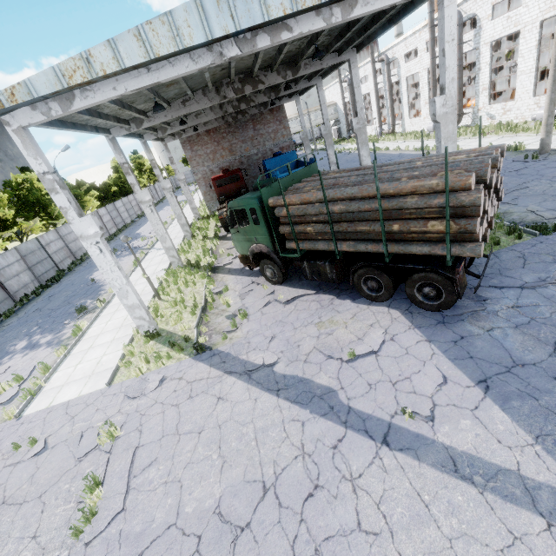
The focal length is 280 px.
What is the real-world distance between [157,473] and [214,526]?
1.91 metres

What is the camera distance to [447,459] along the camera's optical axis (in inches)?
180

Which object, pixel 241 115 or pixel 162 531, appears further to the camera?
pixel 241 115

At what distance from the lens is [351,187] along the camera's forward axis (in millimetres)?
7105

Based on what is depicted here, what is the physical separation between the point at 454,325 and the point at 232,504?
6.30 meters

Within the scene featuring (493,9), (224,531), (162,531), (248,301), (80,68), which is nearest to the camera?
(224,531)

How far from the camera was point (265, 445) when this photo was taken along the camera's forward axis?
5707 millimetres

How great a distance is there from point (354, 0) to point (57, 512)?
14.5m

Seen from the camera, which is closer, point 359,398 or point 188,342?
point 359,398

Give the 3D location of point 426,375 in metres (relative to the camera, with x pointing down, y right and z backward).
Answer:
(2.09, 3.17, -5.95)

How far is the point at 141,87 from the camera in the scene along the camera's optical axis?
790cm

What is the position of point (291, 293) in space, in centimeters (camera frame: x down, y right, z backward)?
(58, 51, -1055)

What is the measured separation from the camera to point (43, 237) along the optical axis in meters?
25.3

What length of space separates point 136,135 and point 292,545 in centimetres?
2130

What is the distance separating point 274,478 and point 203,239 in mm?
18029

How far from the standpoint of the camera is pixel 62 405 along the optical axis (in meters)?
8.82

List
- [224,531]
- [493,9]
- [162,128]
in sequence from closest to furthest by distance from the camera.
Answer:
[224,531], [162,128], [493,9]

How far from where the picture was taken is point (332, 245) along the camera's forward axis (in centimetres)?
830

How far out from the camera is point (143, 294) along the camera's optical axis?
50.1ft

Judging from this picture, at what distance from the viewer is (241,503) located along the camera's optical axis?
16.1 ft

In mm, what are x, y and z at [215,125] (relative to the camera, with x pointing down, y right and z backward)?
(-14165, -5852, -25828)

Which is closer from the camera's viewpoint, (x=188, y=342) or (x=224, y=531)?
(x=224, y=531)

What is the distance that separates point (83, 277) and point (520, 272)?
26.9 meters
